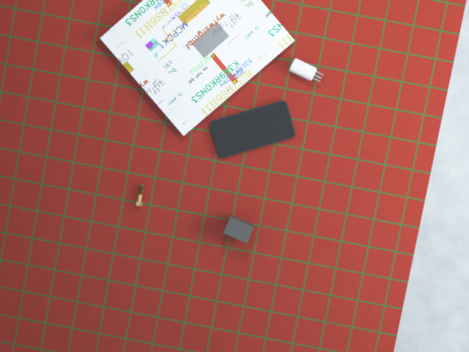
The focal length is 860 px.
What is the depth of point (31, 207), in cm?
157.1
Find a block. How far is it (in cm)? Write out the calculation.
Location: (238, 229)
Opposite edges: (227, 223), (250, 234)
Apparent span = √((250 - 227)² + (234 - 223)²) = 25 px
Actual span ≈ 4.5 cm
Depth = focal length · actual span / apparent span = 860 · 4.5 / 25 = 154.8 cm
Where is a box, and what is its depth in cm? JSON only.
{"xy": [195, 51], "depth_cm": 152.2}
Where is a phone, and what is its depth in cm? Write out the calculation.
Location: (252, 129)
Opposite edges: (213, 140), (291, 117)
Apparent span = √((291 - 213)² + (140 - 117)²) = 81 px
Actual span ≈ 14.6 cm
Depth = focal length · actual span / apparent span = 860 · 14.6 / 81 = 155.0 cm
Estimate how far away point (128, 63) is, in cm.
152.6
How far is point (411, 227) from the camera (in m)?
1.556
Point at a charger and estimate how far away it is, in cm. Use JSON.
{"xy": [304, 70], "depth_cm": 151.0}
